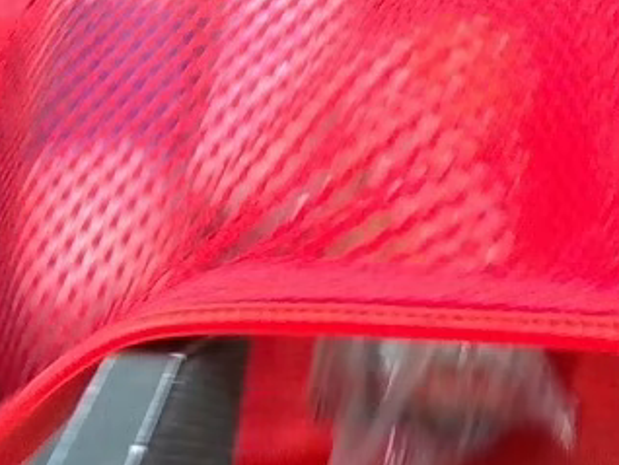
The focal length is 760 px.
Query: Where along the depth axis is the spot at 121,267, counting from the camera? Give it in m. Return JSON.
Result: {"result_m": 0.125}
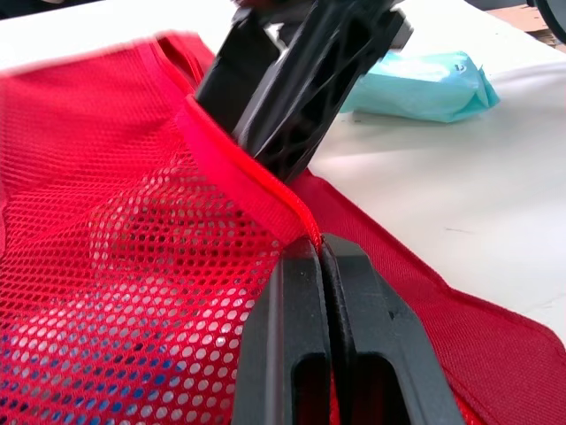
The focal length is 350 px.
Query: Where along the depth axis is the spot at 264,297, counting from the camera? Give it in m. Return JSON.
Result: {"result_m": 0.069}
